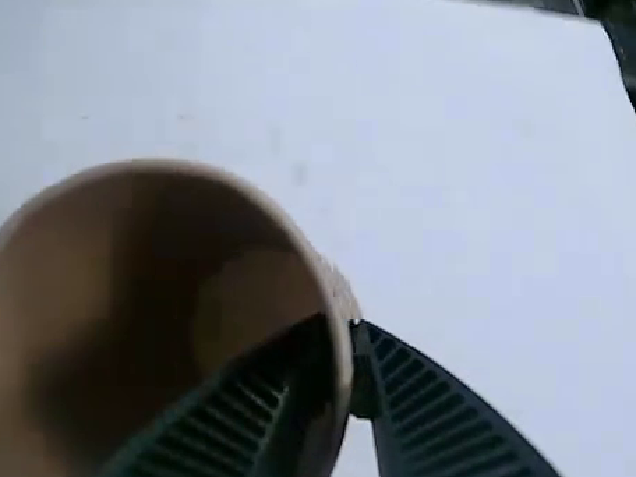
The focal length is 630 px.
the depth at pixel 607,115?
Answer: 49cm
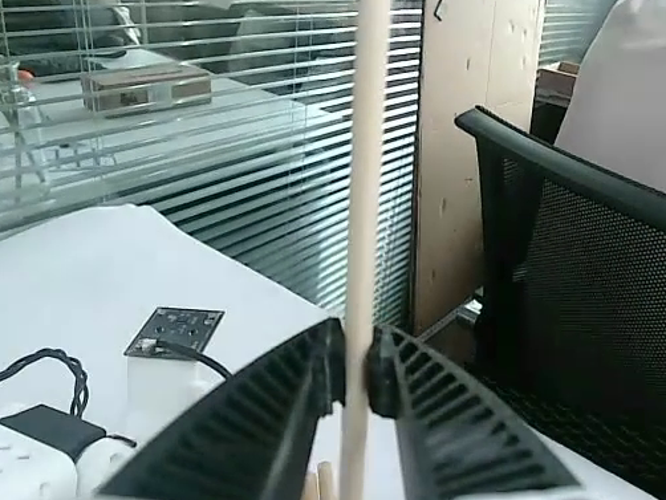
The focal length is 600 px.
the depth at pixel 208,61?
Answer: 77cm
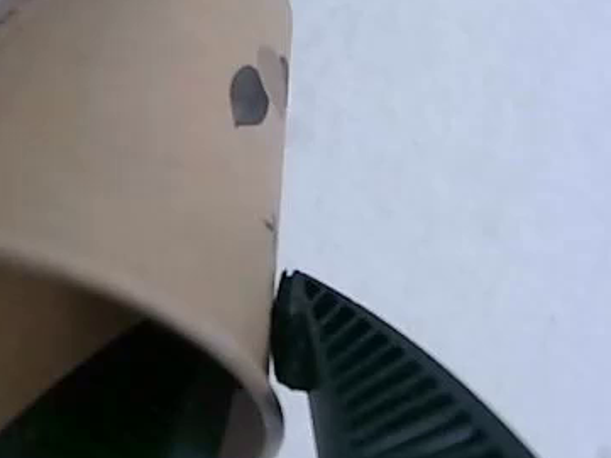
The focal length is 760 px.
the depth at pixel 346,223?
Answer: 22cm
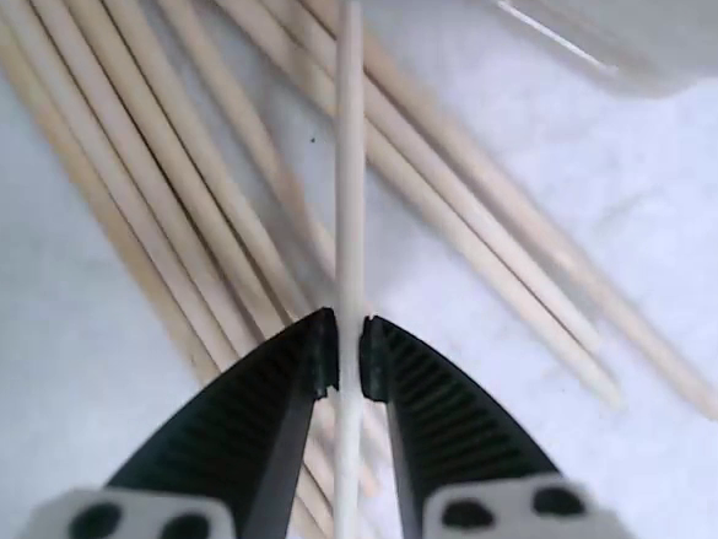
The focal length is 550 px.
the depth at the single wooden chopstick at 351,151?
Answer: 14cm
